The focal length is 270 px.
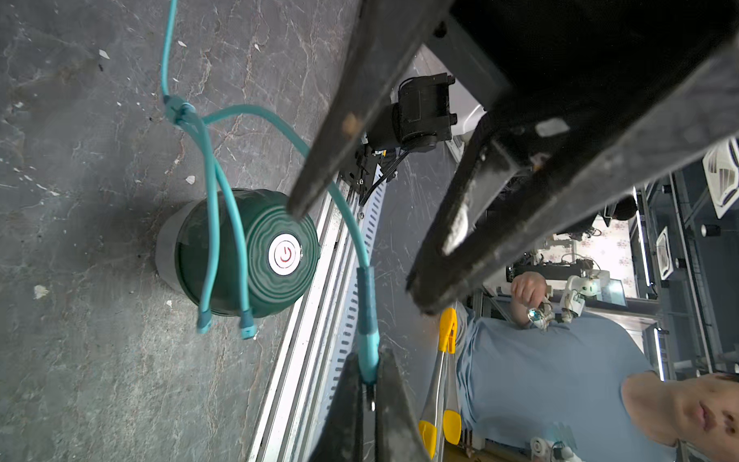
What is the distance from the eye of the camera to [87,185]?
0.186 m

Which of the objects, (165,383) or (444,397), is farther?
(444,397)

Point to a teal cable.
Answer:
[363, 253]

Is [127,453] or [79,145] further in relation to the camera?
[127,453]

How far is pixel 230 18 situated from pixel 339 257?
11.28 inches

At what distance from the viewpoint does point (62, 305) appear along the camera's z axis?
0.179m

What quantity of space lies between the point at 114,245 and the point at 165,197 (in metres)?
0.047

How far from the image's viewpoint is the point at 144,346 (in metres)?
0.214

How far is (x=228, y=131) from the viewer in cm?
26.5

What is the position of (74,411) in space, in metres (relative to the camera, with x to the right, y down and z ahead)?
(-0.193, 0.110, 0.185)

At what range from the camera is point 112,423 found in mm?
200

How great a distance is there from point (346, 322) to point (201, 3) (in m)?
0.379

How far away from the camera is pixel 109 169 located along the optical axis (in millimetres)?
195

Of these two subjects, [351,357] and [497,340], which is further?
[497,340]

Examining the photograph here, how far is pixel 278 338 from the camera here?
0.313 m

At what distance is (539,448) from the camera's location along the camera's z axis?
0.657 m

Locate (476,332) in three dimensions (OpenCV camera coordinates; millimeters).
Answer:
(339, 298, 882)

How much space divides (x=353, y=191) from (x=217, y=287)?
0.281 m
